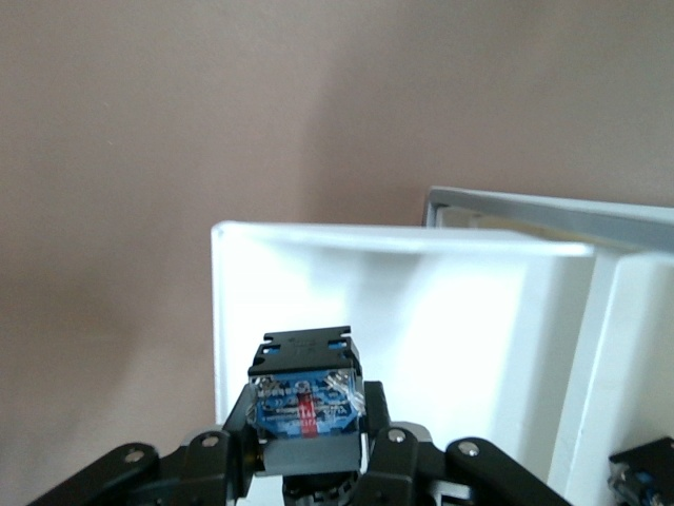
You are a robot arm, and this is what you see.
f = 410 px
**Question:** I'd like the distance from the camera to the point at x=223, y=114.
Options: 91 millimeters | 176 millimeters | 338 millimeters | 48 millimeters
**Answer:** 338 millimeters

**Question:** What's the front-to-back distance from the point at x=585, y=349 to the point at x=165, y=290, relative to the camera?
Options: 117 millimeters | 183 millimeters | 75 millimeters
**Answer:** 183 millimeters

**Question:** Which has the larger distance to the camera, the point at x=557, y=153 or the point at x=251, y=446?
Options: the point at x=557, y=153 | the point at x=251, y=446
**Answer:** the point at x=557, y=153

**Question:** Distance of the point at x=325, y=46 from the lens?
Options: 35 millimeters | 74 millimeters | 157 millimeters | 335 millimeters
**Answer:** 335 millimeters

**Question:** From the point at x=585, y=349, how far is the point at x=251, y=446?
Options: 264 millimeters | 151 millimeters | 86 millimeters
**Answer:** 151 millimeters

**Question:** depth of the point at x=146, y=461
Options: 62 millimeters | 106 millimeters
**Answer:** 106 millimeters

